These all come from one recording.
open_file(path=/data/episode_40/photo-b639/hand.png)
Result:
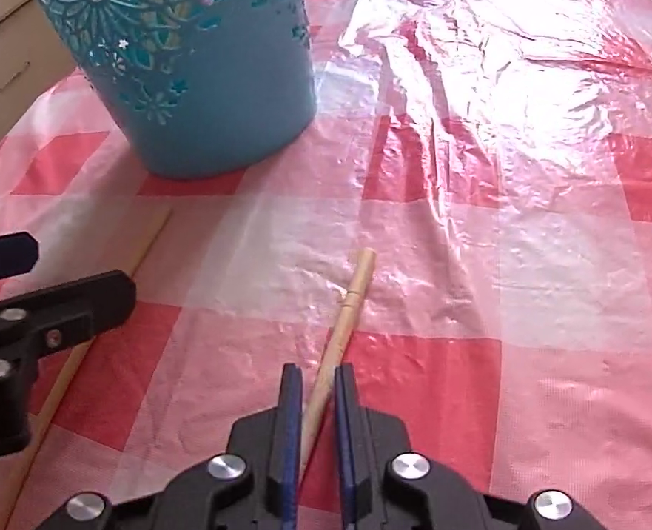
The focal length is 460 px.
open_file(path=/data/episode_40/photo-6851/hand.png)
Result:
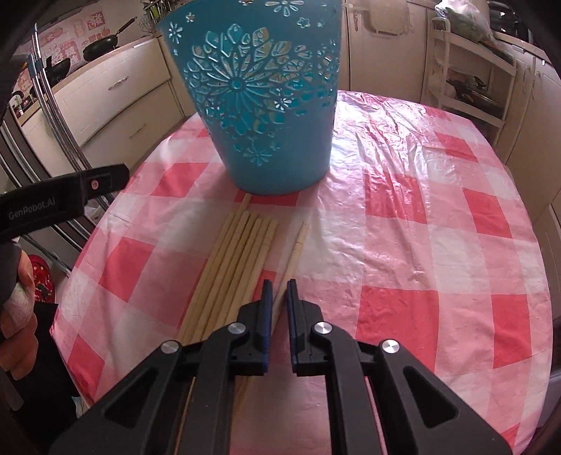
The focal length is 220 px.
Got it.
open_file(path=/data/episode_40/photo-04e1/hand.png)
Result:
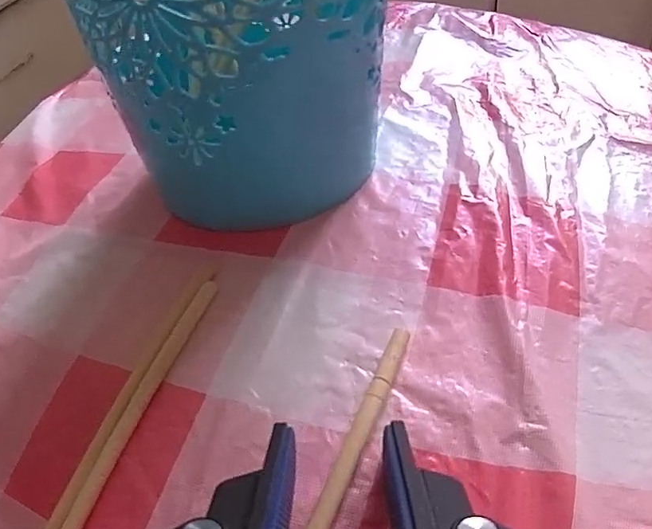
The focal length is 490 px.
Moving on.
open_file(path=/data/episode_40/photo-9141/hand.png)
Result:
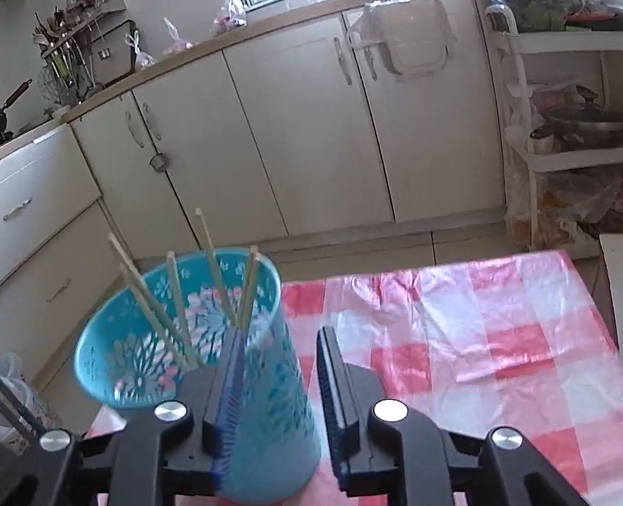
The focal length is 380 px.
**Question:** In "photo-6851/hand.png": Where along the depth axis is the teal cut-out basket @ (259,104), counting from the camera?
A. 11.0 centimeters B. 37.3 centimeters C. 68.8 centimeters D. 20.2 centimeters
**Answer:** A. 11.0 centimeters

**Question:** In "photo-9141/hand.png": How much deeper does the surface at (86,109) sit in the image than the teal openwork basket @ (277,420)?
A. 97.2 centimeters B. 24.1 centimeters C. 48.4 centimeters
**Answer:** A. 97.2 centimeters

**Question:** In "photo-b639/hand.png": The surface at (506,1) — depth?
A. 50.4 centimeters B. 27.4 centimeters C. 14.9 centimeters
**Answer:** B. 27.4 centimeters

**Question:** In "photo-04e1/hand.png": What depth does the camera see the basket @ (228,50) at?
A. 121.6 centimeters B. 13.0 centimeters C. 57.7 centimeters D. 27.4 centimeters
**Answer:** B. 13.0 centimeters

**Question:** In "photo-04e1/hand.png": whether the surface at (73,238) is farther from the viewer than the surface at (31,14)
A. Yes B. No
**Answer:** B. No

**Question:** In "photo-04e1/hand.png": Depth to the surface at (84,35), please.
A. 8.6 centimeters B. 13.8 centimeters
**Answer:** B. 13.8 centimeters

